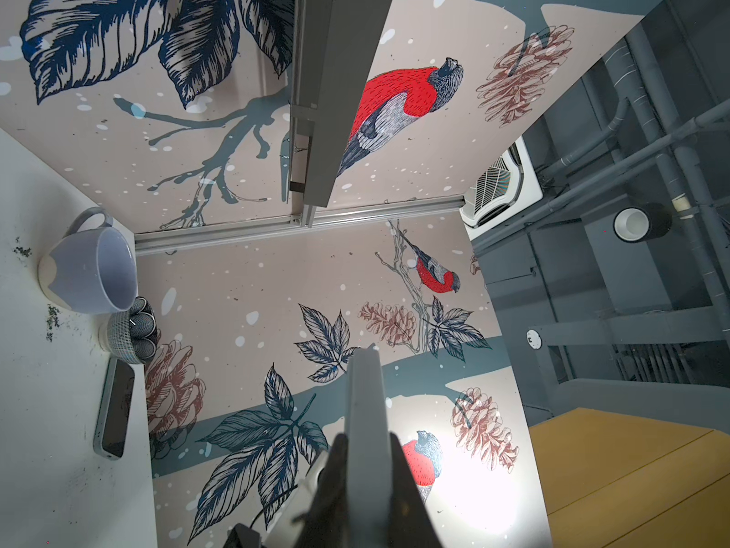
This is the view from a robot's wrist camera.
Q: What's the spatial distance between the spot at pixel 577,471 and the spot at pixel 394,270, in m? Number only.
A: 1.171
Q: Find the distance between the spot at pixel 421,135 and the camera. [m] Number only.
A: 0.667
Q: How far from the camera would you say the spot at pixel 314,311 is, in m? Number only.
A: 0.839
Q: Which of these is closer to the viewer: the spot at pixel 339,264 or the spot at pixel 145,221?
A: spot at pixel 145,221
Q: depth from camera for the spot at pixel 394,270
[m] Number only.
A: 0.923
Q: Guess how far the spot at pixel 710,414 is from the lens. [m] Number only.
A: 1.374
Q: camera to the spot at pixel 577,471 distance pls
[m] Number only.
A: 1.297
